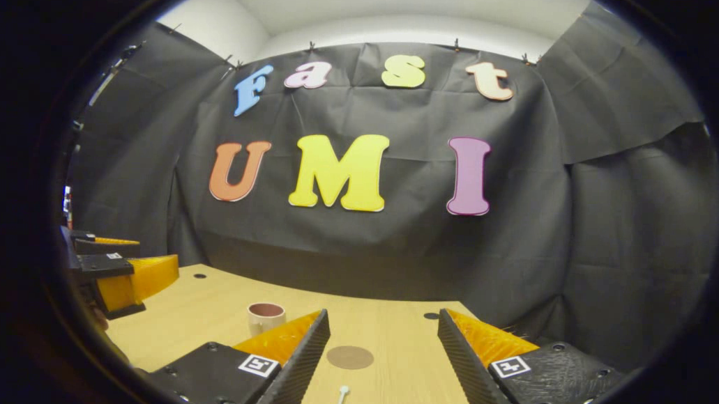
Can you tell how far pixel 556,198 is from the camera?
0.597 metres
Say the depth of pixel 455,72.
0.826 metres
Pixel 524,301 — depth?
0.582 metres
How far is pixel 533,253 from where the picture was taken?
0.603 metres
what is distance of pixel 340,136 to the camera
0.847 metres
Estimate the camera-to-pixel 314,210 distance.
0.802 metres
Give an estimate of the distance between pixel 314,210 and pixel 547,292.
0.967 metres
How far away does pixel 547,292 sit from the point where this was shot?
0.550 metres
